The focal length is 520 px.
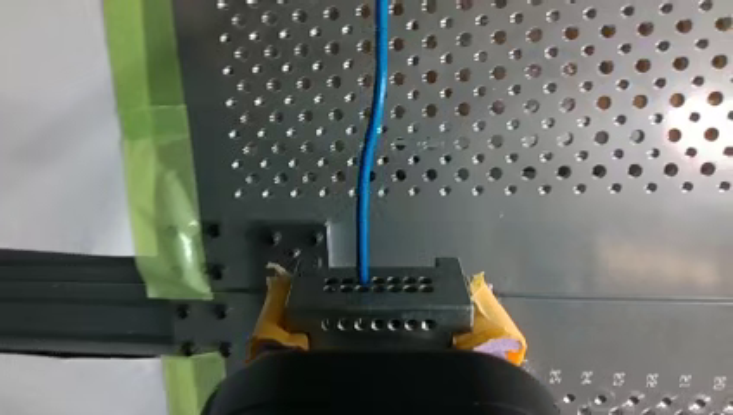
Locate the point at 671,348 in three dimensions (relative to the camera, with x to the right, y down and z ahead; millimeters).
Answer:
(191, 80, 330)

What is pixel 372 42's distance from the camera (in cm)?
32.0

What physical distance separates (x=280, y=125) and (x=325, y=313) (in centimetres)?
24.8

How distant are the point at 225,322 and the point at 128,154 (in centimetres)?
13.6

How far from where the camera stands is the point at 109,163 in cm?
36.7

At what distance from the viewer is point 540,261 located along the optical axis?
332 mm

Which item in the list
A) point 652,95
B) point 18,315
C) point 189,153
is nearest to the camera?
point 652,95

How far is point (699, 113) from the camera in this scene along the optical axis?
0.298 meters

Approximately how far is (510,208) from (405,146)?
0.253 ft

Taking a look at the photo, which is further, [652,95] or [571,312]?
[571,312]

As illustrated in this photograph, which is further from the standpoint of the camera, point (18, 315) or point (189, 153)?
point (18, 315)

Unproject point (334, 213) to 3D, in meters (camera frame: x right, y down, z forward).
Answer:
(-0.023, -0.006, 0.348)

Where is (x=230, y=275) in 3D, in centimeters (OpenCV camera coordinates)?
(-9.9, 3.8, 37.1)

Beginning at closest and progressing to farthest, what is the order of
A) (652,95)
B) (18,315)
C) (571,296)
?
1. (652,95)
2. (571,296)
3. (18,315)

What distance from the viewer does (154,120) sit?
355mm

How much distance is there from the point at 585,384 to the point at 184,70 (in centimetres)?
33.6

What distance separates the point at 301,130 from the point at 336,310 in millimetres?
243

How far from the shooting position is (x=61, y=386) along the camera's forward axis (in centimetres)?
42.0

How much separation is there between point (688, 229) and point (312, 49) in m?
0.254

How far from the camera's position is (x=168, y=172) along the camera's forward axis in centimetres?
36.1

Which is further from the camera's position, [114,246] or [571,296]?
[114,246]

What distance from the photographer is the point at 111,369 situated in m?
0.407

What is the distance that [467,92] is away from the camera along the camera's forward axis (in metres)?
0.317
